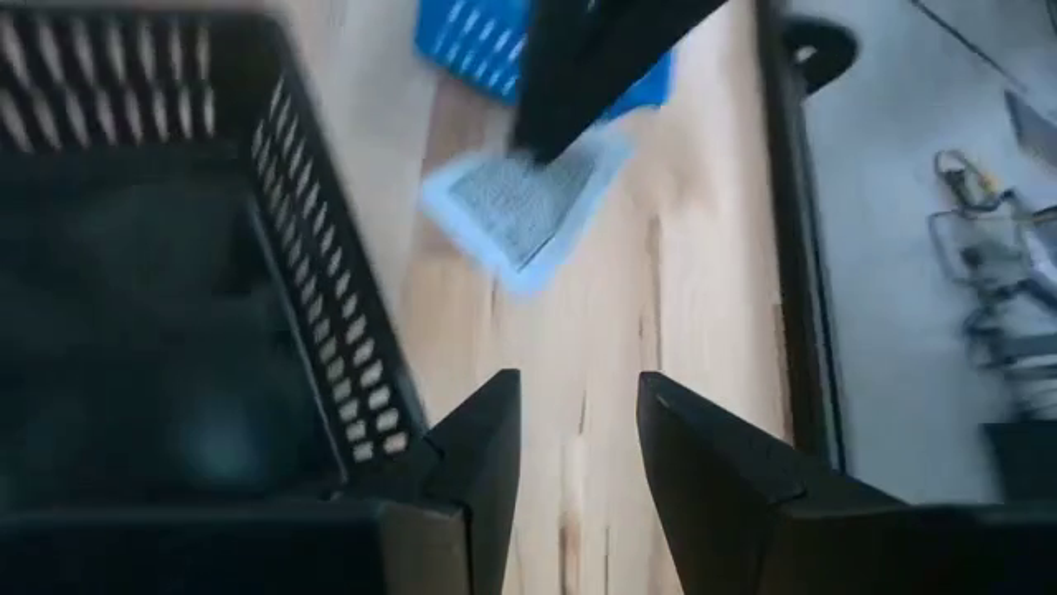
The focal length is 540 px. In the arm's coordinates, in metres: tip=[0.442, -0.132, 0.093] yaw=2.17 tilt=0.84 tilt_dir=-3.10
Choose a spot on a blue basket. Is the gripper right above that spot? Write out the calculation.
Blue basket: pixel (471, 30)
Going straight down, the gripper lands at: (412, 430)
Gap right in the image ~ 0.001 m
Gap up in the image ~ 0.156 m
Image right, in the arm's axes = (cos(yaw), sin(yaw)) = (cos(2.17), sin(2.17)) = (-0.564, 0.826)
Image up, in the arm's axes = (-sin(yaw), cos(yaw)) = (-0.826, -0.564)
Move = gap right * image right + gap up * image up = 0.001 * (-0.564, 0.826) + 0.156 * (-0.826, -0.564) = (-0.129, -0.087) m
Target = tip + move = (0.442, -0.132) + (-0.129, -0.087) = (0.313, -0.219) m
Length of the move = sqrt((-0.129)**2 + (-0.087)**2) = 0.156 m
Lined up (within 0.02 m)? 0.156 >= 0.02, so no
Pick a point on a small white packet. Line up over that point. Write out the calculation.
Small white packet: pixel (512, 207)
Going straight down, the gripper lands at: (412, 430)
Gap right in the image ~ -0.022 m, ignoring height (the point only appears right of the landing spot because of the viewpoint)
Gap up in the image ~ 0.032 m
Image right, in the arm's axes = (cos(yaw), sin(yaw)) = (cos(2.17), sin(2.17)) = (-0.564, 0.826)
Image up, in the arm's axes = (-sin(yaw), cos(yaw)) = (-0.826, -0.564)
Move = gap right * image right + gap up * image up = -0.022 * (-0.564, 0.826) + 0.032 * (-0.826, -0.564) = (-0.014, -0.036) m
Target = tip + move = (0.442, -0.132) + (-0.014, -0.036) = (0.428, -0.168) m
Length of the move = sqrt((-0.014)**2 + (-0.036)**2) = 0.039 m
Lined up before moving (within 0.02 m)? 0.039 >= 0.02, so no
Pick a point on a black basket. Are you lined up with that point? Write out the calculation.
Black basket: pixel (149, 93)
Going straight down, the gripper lands at: (412, 430)
Gap right in the image ~ -0.097 m
Gap up in the image ~ 0.093 m
Image right, in the arm's axes = (cos(yaw), sin(yaw)) = (cos(2.17), sin(2.17)) = (-0.564, 0.826)
Image up, in the arm's axes = (-sin(yaw), cos(yaw)) = (-0.826, -0.564)
Move = gap right * image right + gap up * image up = -0.097 * (-0.564, 0.826) + 0.093 * (-0.826, -0.564) = (-0.022, -0.133) m
Target = tip + move = (0.442, -0.132) + (-0.022, -0.133) = (0.420, -0.265) m
Length of the move = sqrt((-0.022)**2 + (-0.133)**2) = 0.135 m
Lined up (within 0.02 m)? 0.135 >= 0.02, so no
